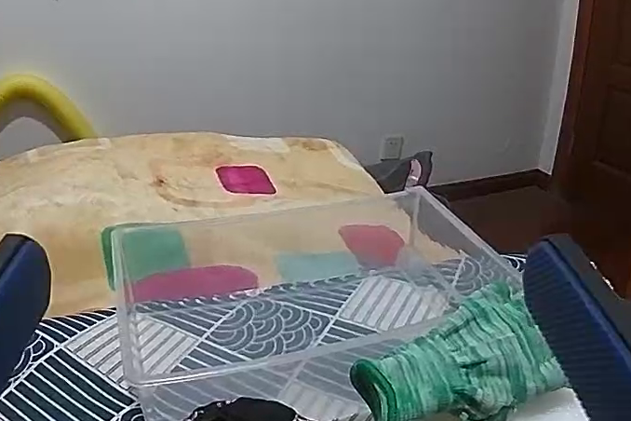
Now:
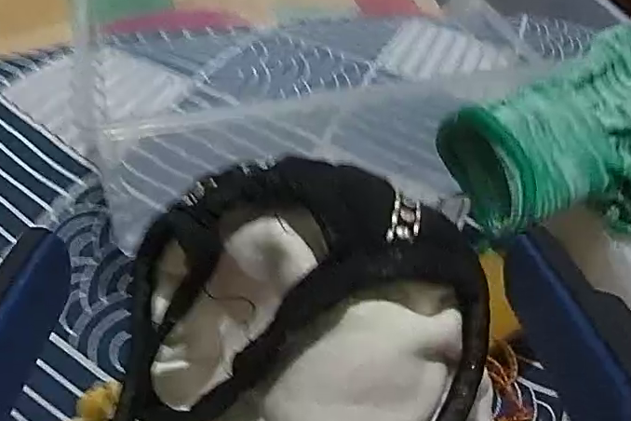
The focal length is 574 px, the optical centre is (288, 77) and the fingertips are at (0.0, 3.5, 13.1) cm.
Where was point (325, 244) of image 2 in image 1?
out of view
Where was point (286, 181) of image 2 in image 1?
[238, 411]
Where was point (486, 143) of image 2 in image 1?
[369, 383]
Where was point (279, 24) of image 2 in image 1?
[270, 285]
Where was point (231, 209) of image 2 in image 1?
out of view
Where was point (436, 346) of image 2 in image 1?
out of view
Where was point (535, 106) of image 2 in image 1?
[411, 354]
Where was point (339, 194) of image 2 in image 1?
[264, 417]
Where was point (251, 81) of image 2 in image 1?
[242, 337]
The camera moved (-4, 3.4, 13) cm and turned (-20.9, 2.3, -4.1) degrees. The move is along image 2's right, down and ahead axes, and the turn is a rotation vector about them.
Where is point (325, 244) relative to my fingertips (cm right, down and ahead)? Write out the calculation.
Match in image 1: out of view, so can't triangulate
Depth by eye: about 12.2 cm
Right of the camera: about 0.8 cm
Down from the camera: about 3.7 cm
Offset = (right, down, depth) - fingertips = (0.8, 3.7, 12.2) - (0.0, 3.5, 13.1) = (0.8, 0.2, -0.9) cm
Would the fingertips close on that exact spot? yes
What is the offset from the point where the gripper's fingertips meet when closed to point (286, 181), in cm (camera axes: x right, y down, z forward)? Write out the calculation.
Match in image 1: (238, 411)
Lens distortion: too large to triangulate
Depth by eye: about 13.0 cm
Right of the camera = (x - centre x) * depth / focal length = (286 - 288) * 13.0 / 574 = 0.0 cm
Down from the camera = (y - centre y) * depth / focal length = (181 - 77) * 13.0 / 574 = 2.4 cm
Offset = (right, down, depth) - fingertips = (0.0, 2.4, 13.0) - (0.0, 3.5, 13.1) = (0.0, -1.1, -0.1) cm
Would the fingertips close on that exact spot? maybe
